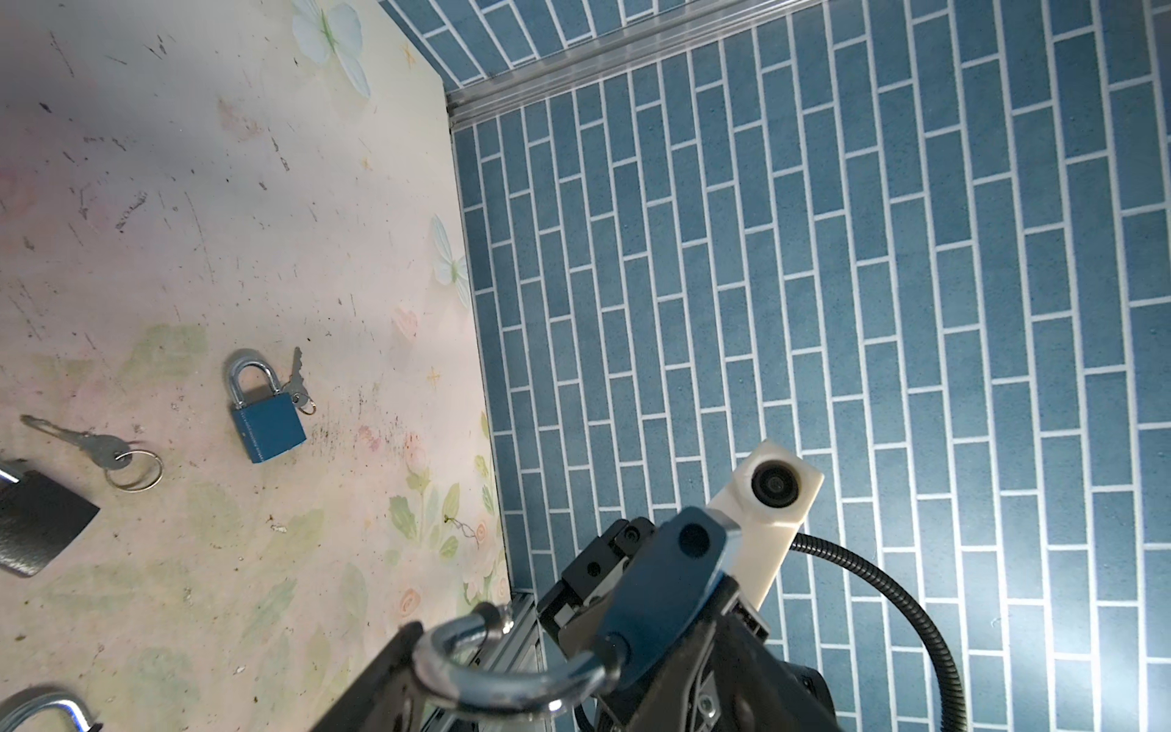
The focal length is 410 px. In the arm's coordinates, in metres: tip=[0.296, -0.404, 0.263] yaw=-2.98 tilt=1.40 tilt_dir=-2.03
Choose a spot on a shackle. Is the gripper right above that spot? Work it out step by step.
Shackle: at (507, 688)
Where the gripper would land: (566, 638)
Error right in the picture ≈ -0.027 m
Error up in the picture ≈ -0.006 m
Picture right, in the arm's axes = (cos(yaw), sin(yaw)) = (cos(-2.98), sin(-2.98)) = (-0.987, -0.161)
Picture up, in the arm's axes = (-sin(yaw), cos(yaw)) = (0.161, -0.987)
Move = error right · picture right + error up · picture up = -0.027 · (-0.987, -0.161) + (-0.006) · (0.161, -0.987) = (0.026, 0.010) m
New position = tip + move = (0.296, -0.404) + (0.026, 0.010) = (0.322, -0.394) m
Distance to move = √(0.026² + 0.010²) = 0.028 m
Lined up (within 0.02 m)? 0.028 ≥ 0.02, so no
